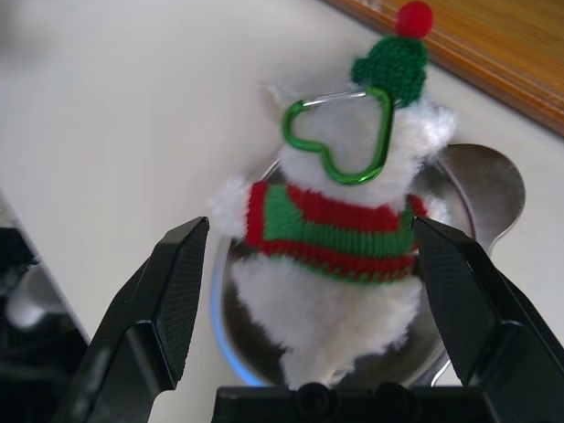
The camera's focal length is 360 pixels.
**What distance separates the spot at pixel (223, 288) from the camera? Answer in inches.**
Around 7.7 inches

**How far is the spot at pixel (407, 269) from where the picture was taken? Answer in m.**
Around 0.147 meters

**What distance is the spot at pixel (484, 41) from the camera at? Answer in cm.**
Around 20.0 centimeters

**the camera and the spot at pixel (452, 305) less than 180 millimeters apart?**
Yes

